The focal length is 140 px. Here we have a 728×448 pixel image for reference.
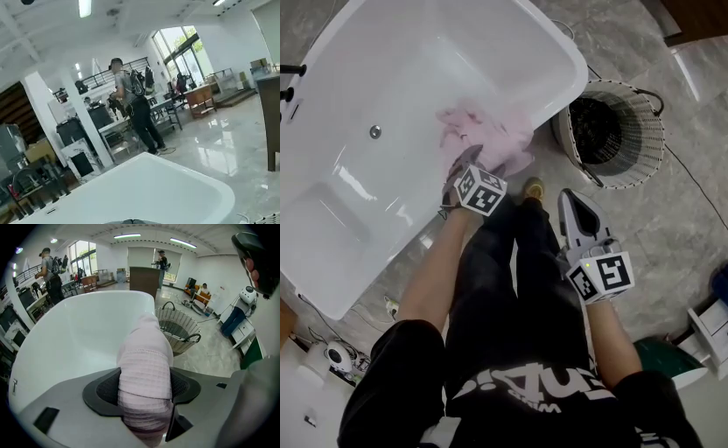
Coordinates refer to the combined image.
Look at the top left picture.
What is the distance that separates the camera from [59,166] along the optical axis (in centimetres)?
292.5

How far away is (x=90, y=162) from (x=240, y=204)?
2.350m

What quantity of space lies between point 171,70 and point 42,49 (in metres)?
4.531

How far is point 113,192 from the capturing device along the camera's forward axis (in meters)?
0.758

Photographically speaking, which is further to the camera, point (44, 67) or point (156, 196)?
point (44, 67)

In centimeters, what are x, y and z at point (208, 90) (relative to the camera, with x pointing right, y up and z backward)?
(181.2, 63.3, -372.8)

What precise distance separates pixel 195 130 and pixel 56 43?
3466 millimetres

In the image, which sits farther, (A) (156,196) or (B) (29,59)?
(B) (29,59)

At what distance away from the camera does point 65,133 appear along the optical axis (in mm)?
3001

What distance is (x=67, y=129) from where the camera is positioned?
3028 mm

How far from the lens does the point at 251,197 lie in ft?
2.463

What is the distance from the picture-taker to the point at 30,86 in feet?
9.564

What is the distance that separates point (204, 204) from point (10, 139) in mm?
3805

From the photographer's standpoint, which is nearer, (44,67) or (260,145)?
(260,145)

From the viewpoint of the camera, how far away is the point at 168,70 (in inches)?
230.85

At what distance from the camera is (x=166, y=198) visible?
0.619 metres

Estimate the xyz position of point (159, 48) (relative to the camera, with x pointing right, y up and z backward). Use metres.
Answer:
(0.805, 2.664, -5.973)
